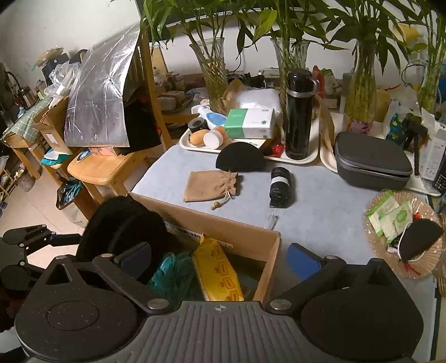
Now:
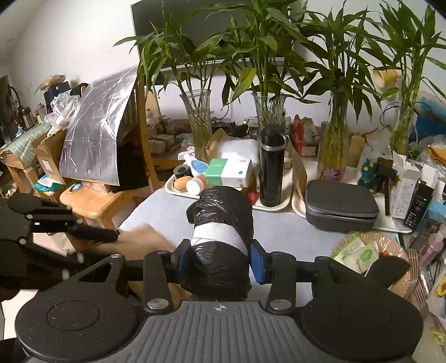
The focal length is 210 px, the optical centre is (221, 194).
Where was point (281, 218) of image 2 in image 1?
[310, 172]
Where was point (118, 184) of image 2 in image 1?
[127, 145]
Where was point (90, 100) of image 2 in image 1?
[91, 63]
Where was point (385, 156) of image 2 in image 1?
[414, 113]
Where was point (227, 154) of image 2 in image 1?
[247, 104]
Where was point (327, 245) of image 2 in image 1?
[361, 203]
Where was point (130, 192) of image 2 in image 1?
[141, 152]
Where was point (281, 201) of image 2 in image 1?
[309, 154]
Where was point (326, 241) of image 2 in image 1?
[359, 198]
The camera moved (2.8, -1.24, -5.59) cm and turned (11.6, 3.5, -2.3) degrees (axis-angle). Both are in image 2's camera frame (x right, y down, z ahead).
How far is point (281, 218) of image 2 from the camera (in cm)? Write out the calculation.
In image 1: (310, 172)
Lens distortion: too large to triangulate
Depth by eye ≈ 56.8 cm
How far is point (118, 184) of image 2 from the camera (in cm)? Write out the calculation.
In image 1: (127, 145)
Lens distortion: too large to triangulate
Depth by eye ≈ 77.0 cm
